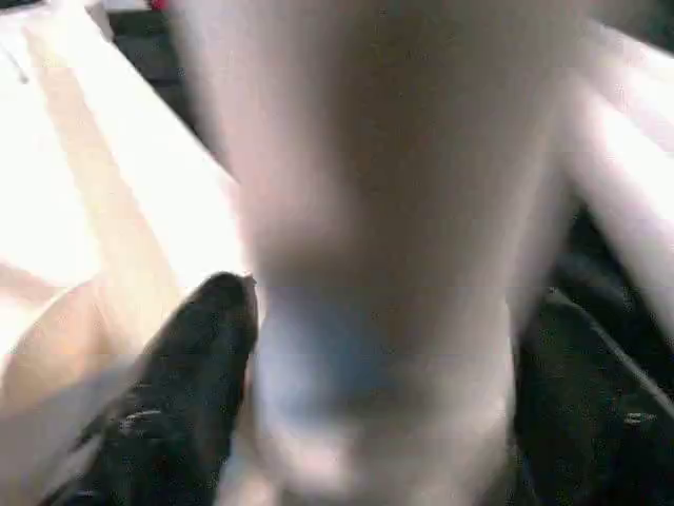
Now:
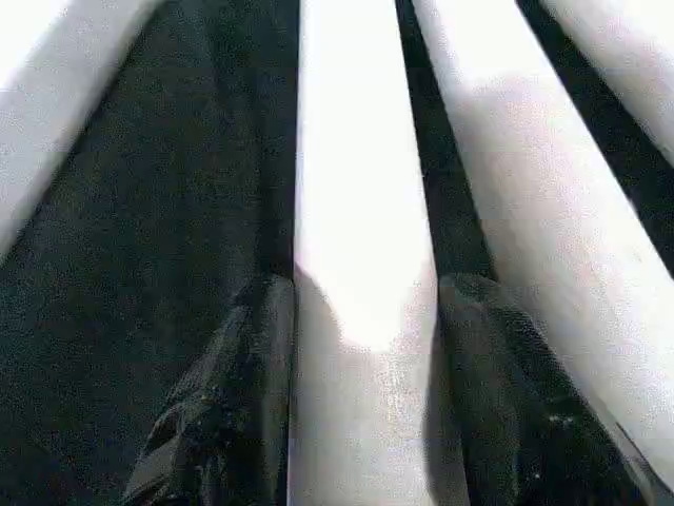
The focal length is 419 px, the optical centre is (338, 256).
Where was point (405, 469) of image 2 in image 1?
out of view
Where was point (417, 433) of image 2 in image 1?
out of view
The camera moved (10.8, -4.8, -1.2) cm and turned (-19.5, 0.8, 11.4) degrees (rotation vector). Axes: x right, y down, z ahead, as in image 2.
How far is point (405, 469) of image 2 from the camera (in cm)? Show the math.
In image 1: out of view, so can't triangulate
Estimated depth ≈ 9.2 cm
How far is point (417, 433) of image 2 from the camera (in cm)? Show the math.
In image 1: out of view, so can't triangulate
Estimated depth ≈ 9.6 cm
